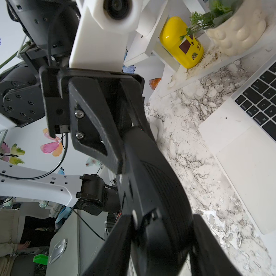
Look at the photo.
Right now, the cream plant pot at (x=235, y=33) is 348 millimeters from the gripper tips.
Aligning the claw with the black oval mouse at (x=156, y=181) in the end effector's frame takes 0 millimeters left and 33 millimeters up.
